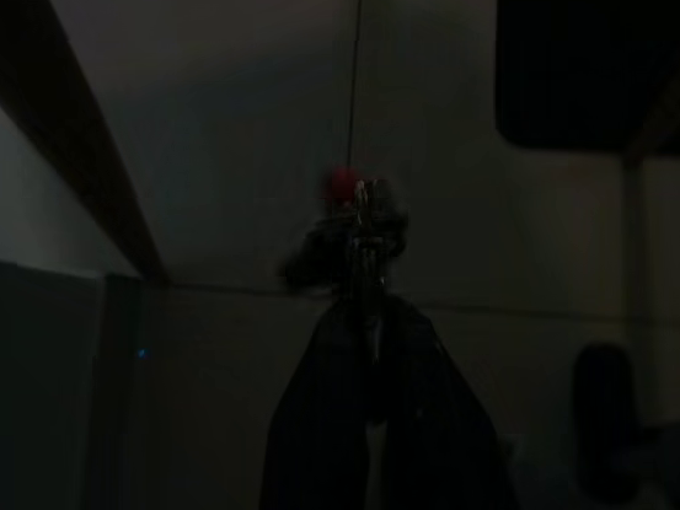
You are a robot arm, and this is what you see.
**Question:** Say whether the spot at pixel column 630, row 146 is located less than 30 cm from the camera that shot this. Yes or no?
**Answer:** No.

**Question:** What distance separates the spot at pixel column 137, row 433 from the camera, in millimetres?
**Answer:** About 622 mm.

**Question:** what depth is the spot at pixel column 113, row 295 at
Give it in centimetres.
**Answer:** About 58.8 cm.

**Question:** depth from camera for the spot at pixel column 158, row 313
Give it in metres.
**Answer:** About 0.639 m.

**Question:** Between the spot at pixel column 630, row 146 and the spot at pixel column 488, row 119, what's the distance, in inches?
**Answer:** About 7.3 in.

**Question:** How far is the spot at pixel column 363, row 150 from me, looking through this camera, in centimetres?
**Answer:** About 68.4 cm.

